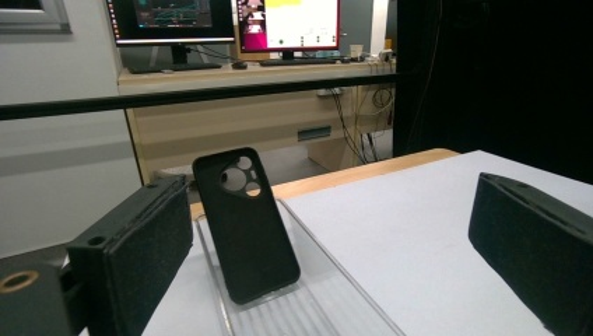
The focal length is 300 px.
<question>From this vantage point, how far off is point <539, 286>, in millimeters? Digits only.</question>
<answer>71</answer>
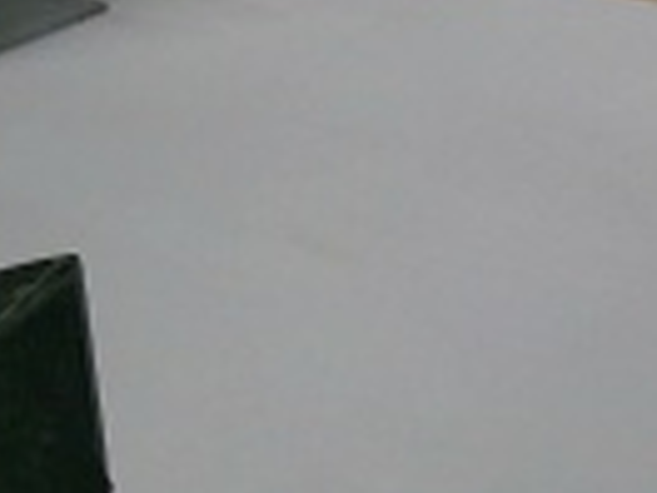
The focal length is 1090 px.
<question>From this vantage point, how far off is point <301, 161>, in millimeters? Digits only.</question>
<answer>348</answer>
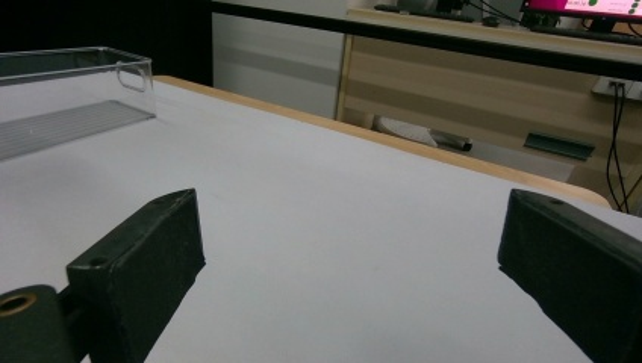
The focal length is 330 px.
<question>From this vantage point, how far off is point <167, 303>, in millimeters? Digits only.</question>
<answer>77</answer>
